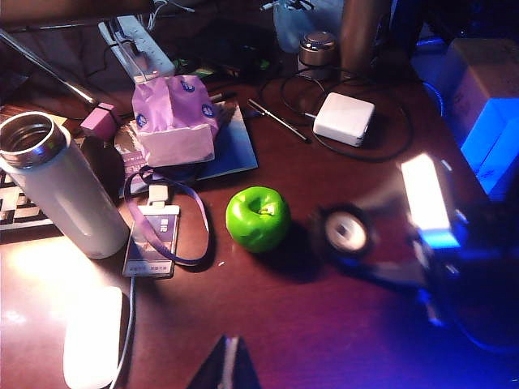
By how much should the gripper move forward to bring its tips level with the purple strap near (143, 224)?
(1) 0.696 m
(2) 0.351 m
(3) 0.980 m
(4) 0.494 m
(2) 0.351 m
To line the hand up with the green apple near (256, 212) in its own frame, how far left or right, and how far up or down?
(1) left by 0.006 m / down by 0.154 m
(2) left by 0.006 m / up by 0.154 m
(1) left by 0.006 m / down by 0.154 m
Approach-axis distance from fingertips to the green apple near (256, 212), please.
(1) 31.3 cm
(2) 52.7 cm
(1) 31.3 cm
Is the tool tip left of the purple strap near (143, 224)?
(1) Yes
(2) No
(2) No
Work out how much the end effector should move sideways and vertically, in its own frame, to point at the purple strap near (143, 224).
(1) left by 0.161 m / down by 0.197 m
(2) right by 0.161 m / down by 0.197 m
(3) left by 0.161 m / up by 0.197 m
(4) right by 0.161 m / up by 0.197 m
(1) left by 0.161 m / down by 0.197 m
